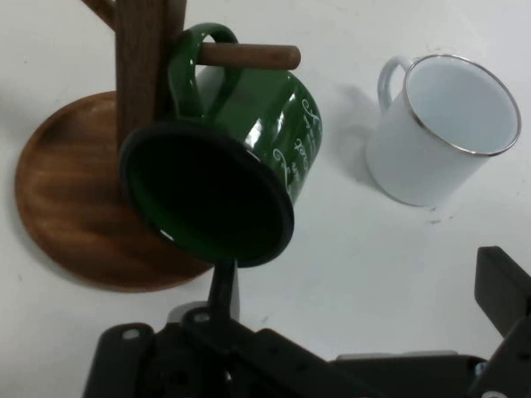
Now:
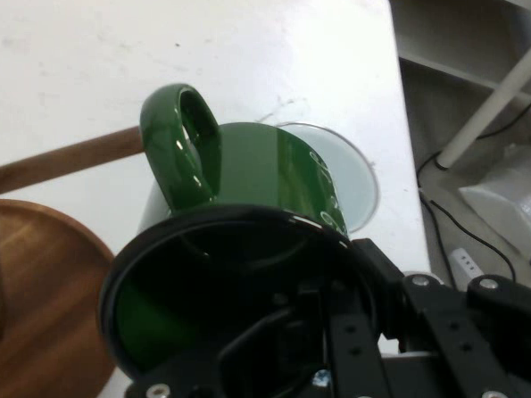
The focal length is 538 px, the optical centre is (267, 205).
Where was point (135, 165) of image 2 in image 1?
hidden
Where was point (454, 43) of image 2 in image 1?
out of view
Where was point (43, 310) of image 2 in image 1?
hidden
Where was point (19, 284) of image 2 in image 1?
hidden
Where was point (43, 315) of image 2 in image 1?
hidden
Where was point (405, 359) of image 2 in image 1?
on the gripper
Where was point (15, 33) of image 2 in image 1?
out of view
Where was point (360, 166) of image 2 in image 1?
[506, 102]
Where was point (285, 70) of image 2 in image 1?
[435, 20]
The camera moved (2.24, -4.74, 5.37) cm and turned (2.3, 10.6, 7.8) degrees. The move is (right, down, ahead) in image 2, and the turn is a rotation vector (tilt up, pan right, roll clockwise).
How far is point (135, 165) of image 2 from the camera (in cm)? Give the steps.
Match in image 1: hidden, so can't triangulate
Estimated depth ≈ 38.4 cm
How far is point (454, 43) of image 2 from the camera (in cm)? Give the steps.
Match in image 1: out of view, so can't triangulate
Estimated depth ≈ 133.2 cm
